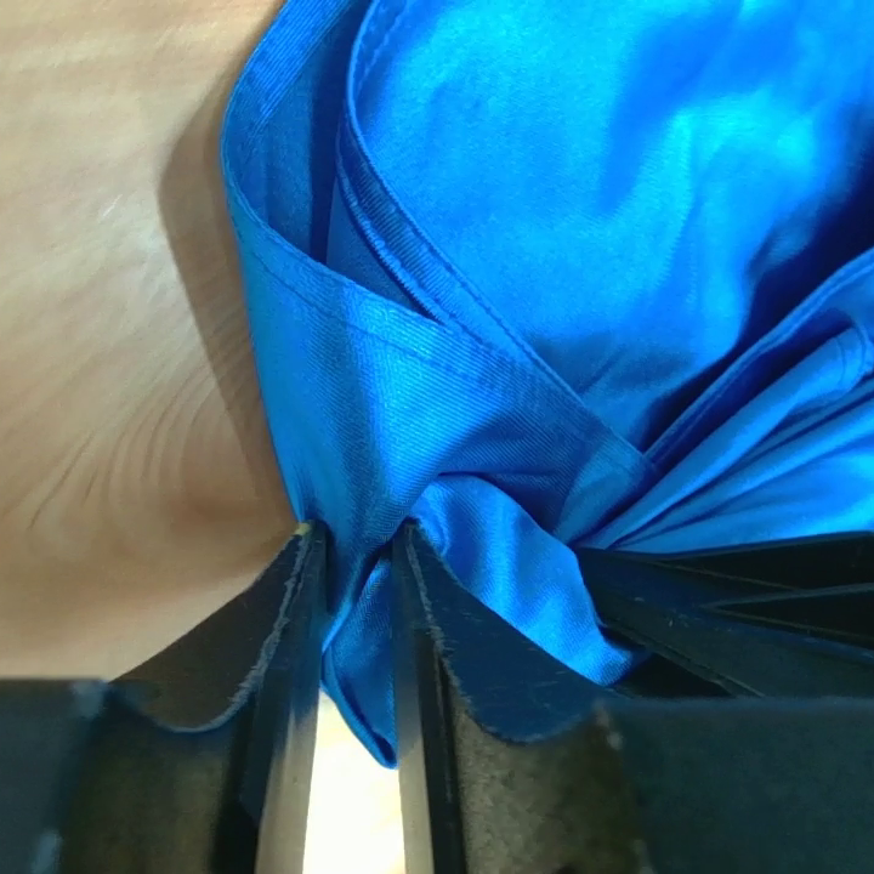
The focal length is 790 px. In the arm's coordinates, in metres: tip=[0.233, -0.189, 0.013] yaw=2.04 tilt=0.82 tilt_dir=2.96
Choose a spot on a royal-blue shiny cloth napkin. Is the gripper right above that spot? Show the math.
Royal-blue shiny cloth napkin: pixel (607, 214)
Where the gripper would land: (358, 544)
Offset right in the image: about 0.068 m
Offset up in the image: about 0.062 m
Image right, in the arm's axes = (cos(yaw), sin(yaw)) = (cos(2.04), sin(2.04)) = (-0.452, 0.892)
Image up, in the arm's axes = (-sin(yaw), cos(yaw)) = (-0.892, -0.452)
Move = offset right * image right + offset up * image up = 0.068 * (-0.452, 0.892) + 0.062 * (-0.892, -0.452) = (-0.086, 0.033) m
Target = tip + move = (0.233, -0.189) + (-0.086, 0.033) = (0.147, -0.156) m
Distance to move = sqrt((-0.086)^2 + 0.033^2) = 0.092 m
Lined up (within 0.02 m)? 0.092 >= 0.02, so no
